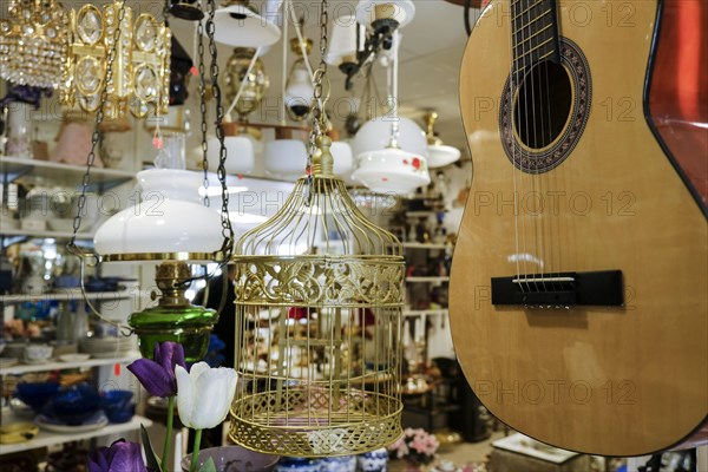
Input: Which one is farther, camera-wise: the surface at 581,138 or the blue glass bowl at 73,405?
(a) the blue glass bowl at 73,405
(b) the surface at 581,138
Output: (a) the blue glass bowl at 73,405
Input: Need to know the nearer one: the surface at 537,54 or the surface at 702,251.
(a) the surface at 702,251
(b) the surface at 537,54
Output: (a) the surface at 702,251
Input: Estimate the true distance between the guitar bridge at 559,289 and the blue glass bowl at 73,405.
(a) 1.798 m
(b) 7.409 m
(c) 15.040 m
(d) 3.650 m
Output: (a) 1.798 m
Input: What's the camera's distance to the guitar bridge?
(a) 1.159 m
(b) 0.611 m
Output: (a) 1.159 m
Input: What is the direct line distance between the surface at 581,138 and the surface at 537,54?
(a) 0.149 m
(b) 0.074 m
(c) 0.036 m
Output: (a) 0.149 m
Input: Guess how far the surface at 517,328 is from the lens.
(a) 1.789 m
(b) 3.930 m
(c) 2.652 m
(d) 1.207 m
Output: (d) 1.207 m
